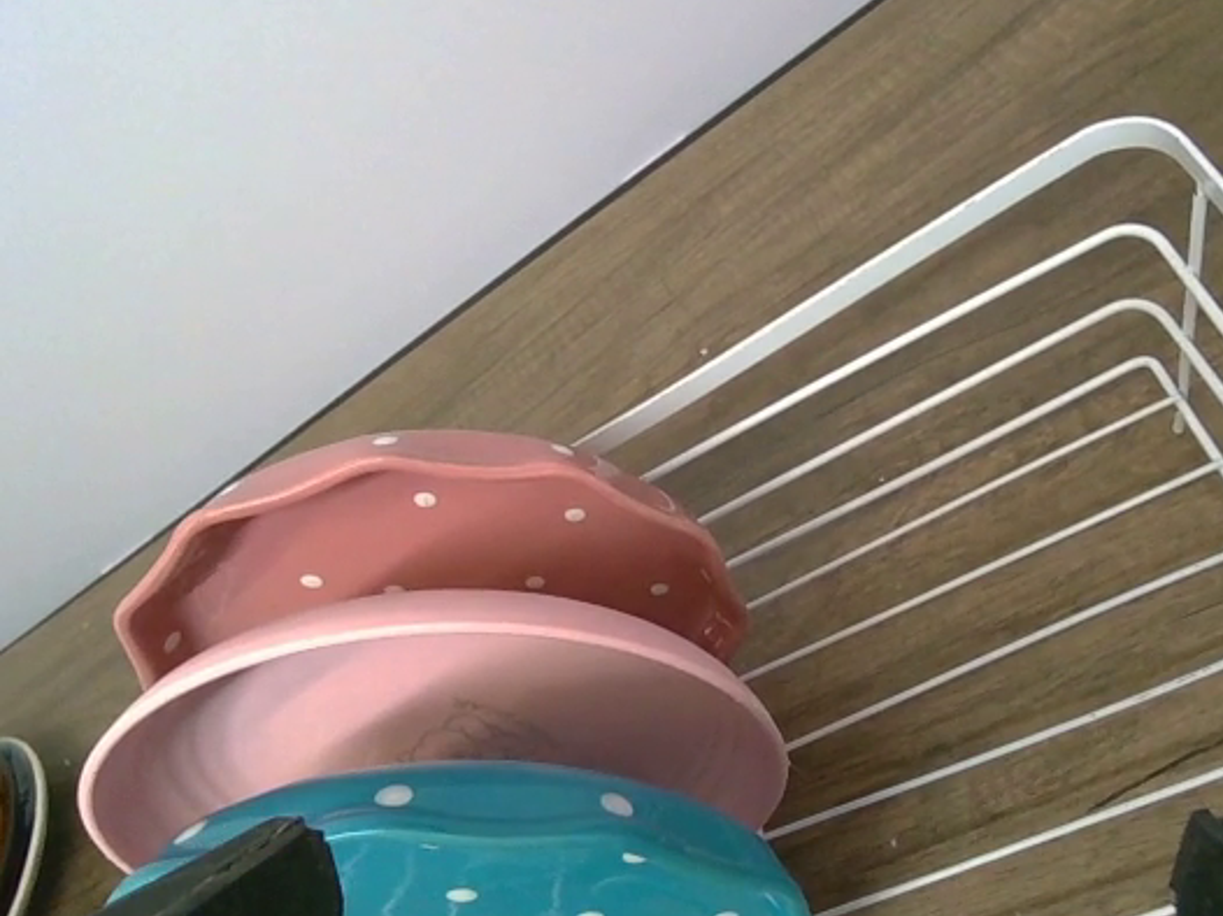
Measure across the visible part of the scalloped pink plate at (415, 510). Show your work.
Actual size ~ 14.9 cm
Opposite edges: (156, 563), (711, 537)
Apparent size = sqrt((711 - 156)**2 + (563 - 537)**2) = 556 px
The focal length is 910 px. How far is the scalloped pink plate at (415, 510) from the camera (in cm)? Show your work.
Depth = focal length * actual size / apparent size = 910 * 14.9 / 556 = 24.4 cm
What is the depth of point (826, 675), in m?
0.357
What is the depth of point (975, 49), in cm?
46.9
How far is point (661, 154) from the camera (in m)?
0.600
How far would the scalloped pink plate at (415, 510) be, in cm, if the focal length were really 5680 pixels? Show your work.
Depth = focal length * actual size / apparent size = 5680 * 14.9 / 556 = 152.2 cm
